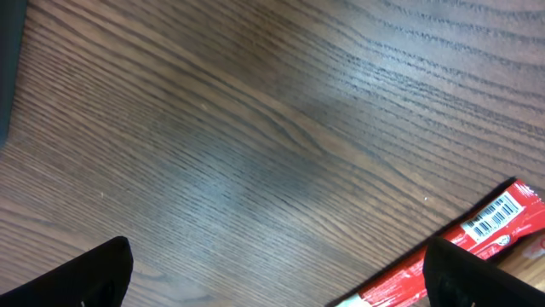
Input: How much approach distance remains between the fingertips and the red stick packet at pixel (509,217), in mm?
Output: 63 millimeters
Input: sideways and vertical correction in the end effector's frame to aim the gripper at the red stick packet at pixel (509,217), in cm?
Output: 14.5 centimeters right, 3.6 centimeters down
